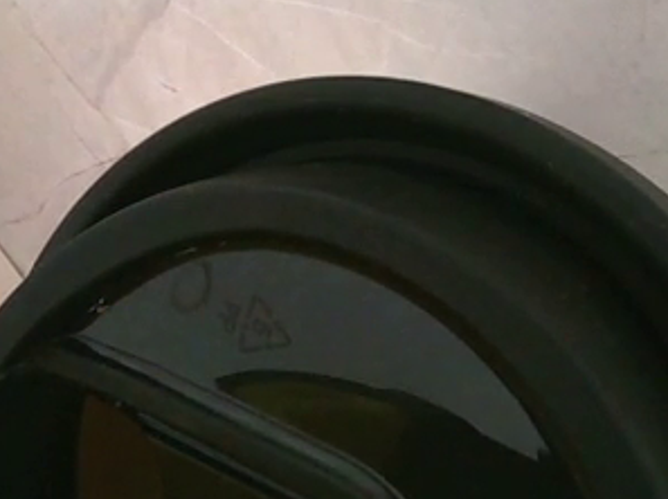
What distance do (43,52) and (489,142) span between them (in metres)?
0.196

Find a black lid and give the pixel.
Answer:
[394,369]

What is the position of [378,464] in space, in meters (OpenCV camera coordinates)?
(0.004, 0.017, 0.071)

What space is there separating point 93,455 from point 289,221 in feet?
0.105

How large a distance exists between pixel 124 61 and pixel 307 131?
15.9cm

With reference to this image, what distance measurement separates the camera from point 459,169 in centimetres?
8.0

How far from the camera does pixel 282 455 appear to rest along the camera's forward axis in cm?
7.2

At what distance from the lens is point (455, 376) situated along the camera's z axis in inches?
2.66

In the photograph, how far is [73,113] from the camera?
0.241m

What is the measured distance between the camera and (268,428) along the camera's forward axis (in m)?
0.074

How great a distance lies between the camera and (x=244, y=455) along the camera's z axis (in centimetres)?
7.4

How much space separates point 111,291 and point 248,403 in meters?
0.017

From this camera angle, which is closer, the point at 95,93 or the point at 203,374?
the point at 203,374

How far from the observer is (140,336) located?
0.264ft

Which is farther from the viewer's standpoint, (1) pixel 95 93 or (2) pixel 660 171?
(1) pixel 95 93

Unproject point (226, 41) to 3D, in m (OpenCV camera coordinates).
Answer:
(-0.027, -0.051, 0.213)

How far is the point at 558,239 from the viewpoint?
0.077 m

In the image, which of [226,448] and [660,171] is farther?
[660,171]
